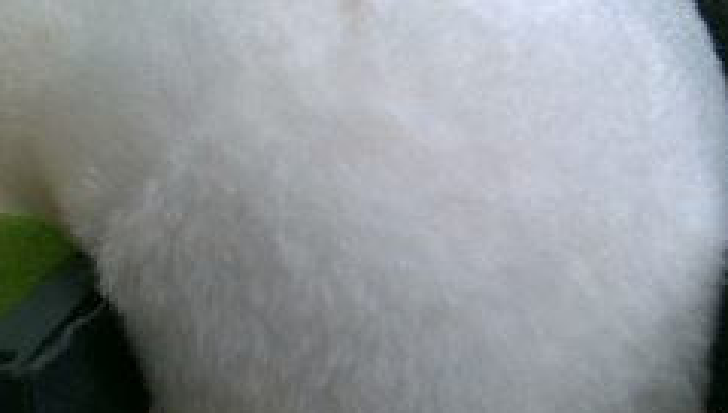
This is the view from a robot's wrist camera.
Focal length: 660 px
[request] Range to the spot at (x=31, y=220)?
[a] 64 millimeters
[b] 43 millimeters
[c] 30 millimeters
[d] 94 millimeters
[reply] d
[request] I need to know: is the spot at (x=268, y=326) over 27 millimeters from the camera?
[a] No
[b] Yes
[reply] b
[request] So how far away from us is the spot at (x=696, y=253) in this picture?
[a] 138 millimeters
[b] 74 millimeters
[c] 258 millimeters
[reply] b
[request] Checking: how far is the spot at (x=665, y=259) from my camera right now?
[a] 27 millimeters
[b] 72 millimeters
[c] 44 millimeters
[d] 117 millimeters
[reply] b
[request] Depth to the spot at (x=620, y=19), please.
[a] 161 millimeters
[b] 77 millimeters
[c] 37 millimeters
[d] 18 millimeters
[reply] b
